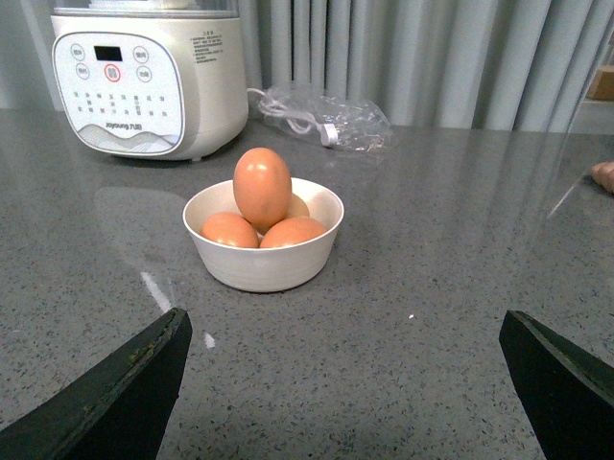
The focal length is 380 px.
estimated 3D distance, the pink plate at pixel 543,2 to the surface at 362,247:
not in the image
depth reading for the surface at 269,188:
26.8 cm
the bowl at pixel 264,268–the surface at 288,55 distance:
49.7 cm
